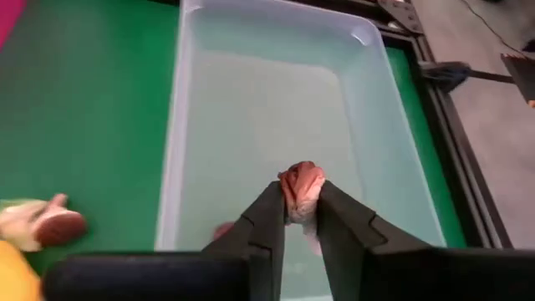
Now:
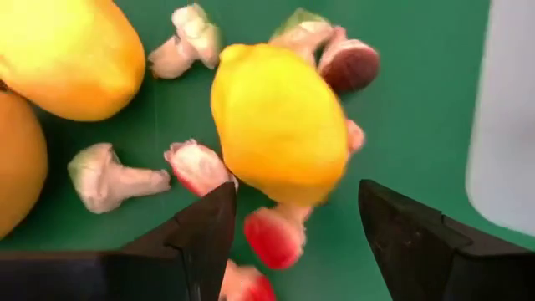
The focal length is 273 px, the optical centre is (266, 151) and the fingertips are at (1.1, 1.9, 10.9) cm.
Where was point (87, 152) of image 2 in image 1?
out of view
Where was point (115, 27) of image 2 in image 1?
out of view
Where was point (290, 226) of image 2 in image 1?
out of view
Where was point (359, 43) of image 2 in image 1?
[64, 210]
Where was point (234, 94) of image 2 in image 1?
out of view
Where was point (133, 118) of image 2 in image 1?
out of view
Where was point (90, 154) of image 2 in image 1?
out of view
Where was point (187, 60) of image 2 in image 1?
out of view
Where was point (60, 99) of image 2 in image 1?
out of view
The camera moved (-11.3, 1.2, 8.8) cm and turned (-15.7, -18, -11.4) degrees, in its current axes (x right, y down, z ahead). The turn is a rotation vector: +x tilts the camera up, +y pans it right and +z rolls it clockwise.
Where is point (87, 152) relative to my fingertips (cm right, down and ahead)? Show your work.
Same point in image 1: out of view, so can't triangulate
Depth by eye: about 11.2 cm
Right of the camera = (x - centre x) * depth / focal length = (87 - 266) * 11.2 / 273 = -7.3 cm
Down from the camera = (y - centre y) * depth / focal length = (152 - 151) * 11.2 / 273 = 0.0 cm
Offset = (right, down, depth) - fingertips = (-7.3, 0.0, 11.2) - (1.1, 1.9, 10.9) = (-8.4, -1.9, 0.3) cm
Between the fingers? no
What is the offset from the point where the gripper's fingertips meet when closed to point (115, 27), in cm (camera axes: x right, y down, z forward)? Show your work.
Same point in image 1: out of view, so can't triangulate
Depth by eye: about 10.2 cm
Right of the camera = (x - centre x) * depth / focal length = (115 - 266) * 10.2 / 273 = -5.6 cm
Down from the camera = (y - centre y) * depth / focal length = (27 - 151) * 10.2 / 273 = -4.6 cm
Offset = (right, down, depth) - fingertips = (-5.6, -4.6, 10.2) - (1.1, 1.9, 10.9) = (-6.7, -6.5, -0.7) cm
Between the fingers? no
